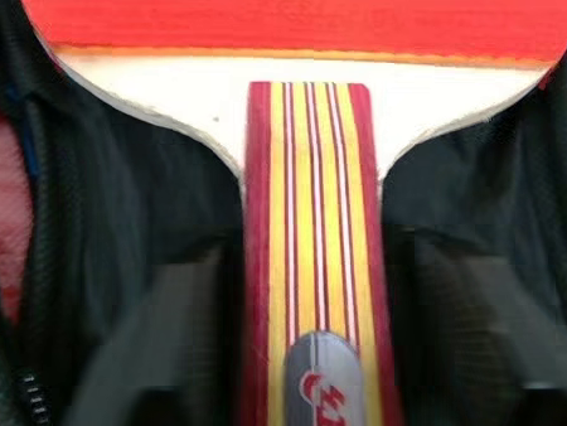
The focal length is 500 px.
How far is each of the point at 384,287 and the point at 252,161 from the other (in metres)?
0.03

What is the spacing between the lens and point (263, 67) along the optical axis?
0.11 meters

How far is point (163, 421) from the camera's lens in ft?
0.20

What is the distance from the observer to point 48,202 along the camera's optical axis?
10.5 centimetres

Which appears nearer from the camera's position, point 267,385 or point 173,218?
point 267,385

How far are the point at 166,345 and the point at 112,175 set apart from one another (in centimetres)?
6.4

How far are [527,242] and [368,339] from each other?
6.3 centimetres

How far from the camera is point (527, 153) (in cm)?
13.0

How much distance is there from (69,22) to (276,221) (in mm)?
66

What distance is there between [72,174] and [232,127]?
0.04 metres

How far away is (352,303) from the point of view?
3.16 inches

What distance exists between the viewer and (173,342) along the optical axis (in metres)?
0.06

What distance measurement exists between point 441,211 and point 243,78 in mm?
57

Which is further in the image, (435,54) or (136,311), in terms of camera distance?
(435,54)

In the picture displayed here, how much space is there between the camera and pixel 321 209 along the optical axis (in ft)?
0.28

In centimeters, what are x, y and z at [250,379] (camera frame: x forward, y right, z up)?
(7.7, -0.5, -2.6)

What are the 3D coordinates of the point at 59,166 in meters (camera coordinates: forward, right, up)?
(0.112, -0.051, 0.011)

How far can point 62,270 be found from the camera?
102 millimetres

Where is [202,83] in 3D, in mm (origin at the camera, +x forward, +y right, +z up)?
(104, -17, 27)

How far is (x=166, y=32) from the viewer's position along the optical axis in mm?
108
